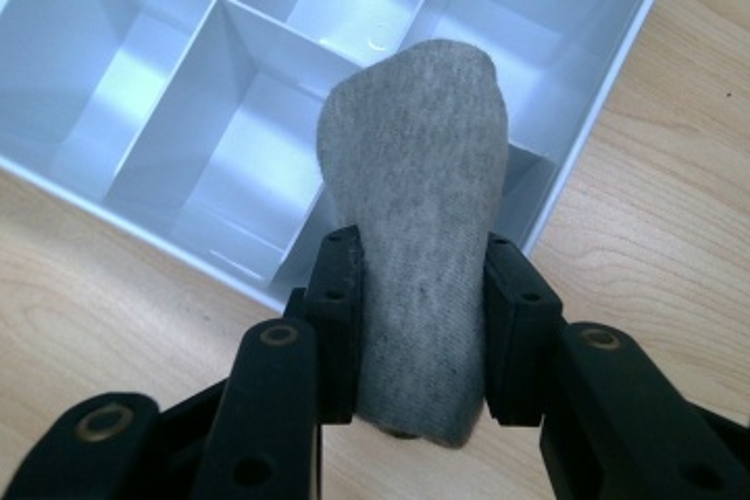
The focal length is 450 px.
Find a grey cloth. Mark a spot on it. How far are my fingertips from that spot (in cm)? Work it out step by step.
Where the fingertips would meet: at (411, 284), depth ≈ 11.2 cm
Grey cloth: at (411, 121), depth ≈ 8.6 cm
Forward = object depth − fingertip depth = 8.6 − 11.2 = -2.6 cm
Right of the fingertips ≈ -0.2 cm
Down from the fingertips ≈ -3.3 cm
Total distance = √(forward² + right² + down²) = √((-2.6)² + (-0.2)² + (-3.3)²) = 4.2 cm
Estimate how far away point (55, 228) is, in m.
0.20
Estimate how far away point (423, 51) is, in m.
0.09
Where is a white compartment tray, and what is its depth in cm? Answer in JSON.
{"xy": [138, 101], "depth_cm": 20.1}
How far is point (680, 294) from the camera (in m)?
0.20
